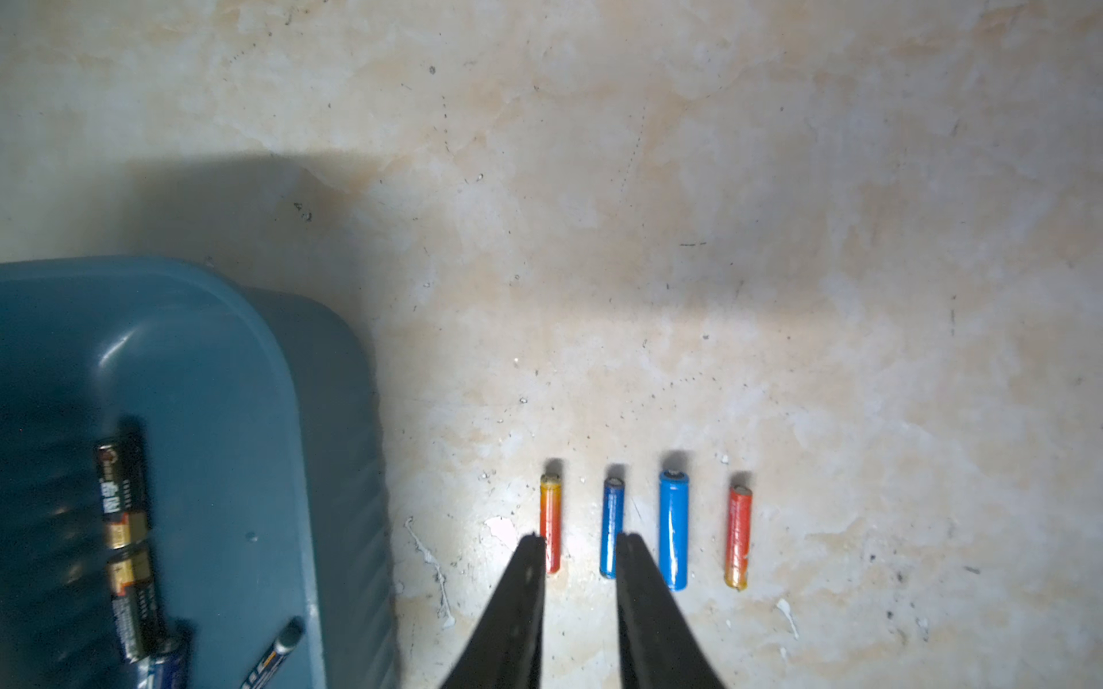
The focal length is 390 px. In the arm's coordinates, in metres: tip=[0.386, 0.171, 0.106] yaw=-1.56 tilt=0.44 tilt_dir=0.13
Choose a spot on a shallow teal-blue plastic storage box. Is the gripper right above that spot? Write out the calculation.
Shallow teal-blue plastic storage box: pixel (239, 371)
Spot straight below the gripper: (574, 445)
Offset right in the image ≈ -0.165 m
Offset up in the image ≈ 0.032 m
Image right, in the arm's axes = (cos(yaw), sin(yaw)) = (cos(-1.56), sin(-1.56)) = (0.011, -1.000)
Image up, in the arm's axes = (-sin(yaw), cos(yaw)) = (1.000, 0.011)
Move = offset right × image right + offset up × image up = -0.165 × (0.011, -1.000) + 0.032 × (1.000, 0.011) = (0.030, 0.165) m
Goal = tip + move = (0.386, 0.171) + (0.030, 0.165) = (0.416, 0.336) m
Length of the move = √(0.030² + 0.165²) = 0.168 m
Lined up (within 0.02 m)? 0.168 ≥ 0.02, so no
